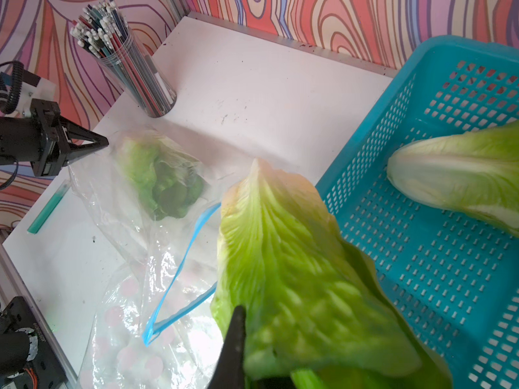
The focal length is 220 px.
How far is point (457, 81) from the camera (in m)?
0.294
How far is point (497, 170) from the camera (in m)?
0.229
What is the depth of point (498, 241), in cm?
28.2
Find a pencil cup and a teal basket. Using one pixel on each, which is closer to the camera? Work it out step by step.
Pencil cup: at (129, 65), depth: about 39.8 cm
Teal basket: at (477, 289), depth: about 27.0 cm
Compare the depths: 27.0 < 39.8
Closer to the camera: teal basket
